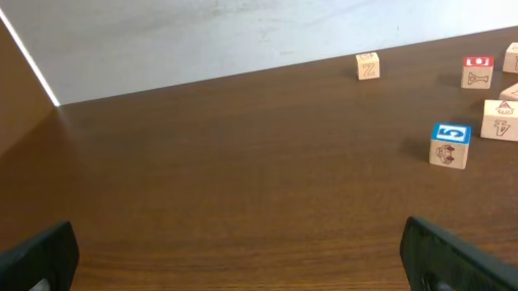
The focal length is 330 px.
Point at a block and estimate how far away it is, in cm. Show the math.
Position in the image: (450, 138)
Endpoints: (446, 165), (453, 124)
Apparent size = sqrt((453 - 446)^2 + (165 - 124)^2) = 42 px
Physical size ≈ 4.0 cm
Depth = focal length * physical size / apparent size = 330 * 4.0 / 42 = 31.4 cm
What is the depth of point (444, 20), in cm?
54.3
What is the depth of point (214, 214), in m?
0.34
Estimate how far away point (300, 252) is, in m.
0.28
